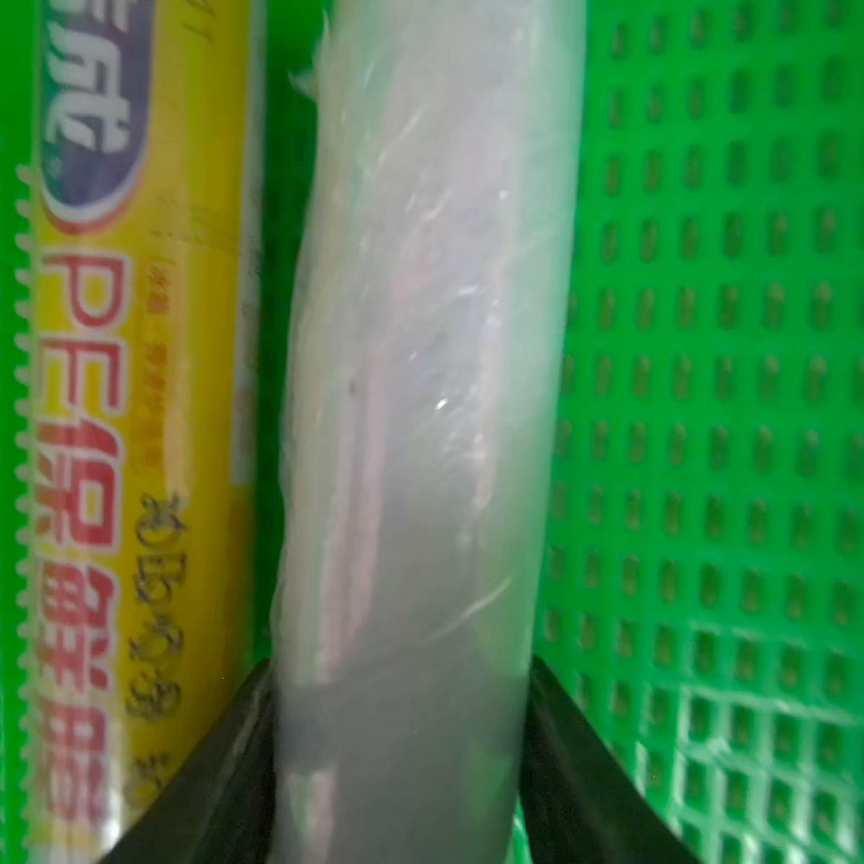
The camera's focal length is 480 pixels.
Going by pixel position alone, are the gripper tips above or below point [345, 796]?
above

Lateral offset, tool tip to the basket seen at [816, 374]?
73 mm to the right

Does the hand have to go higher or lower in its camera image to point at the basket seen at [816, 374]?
up

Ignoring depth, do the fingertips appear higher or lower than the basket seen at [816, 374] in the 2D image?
lower

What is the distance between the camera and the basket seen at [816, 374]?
approximately 83 mm

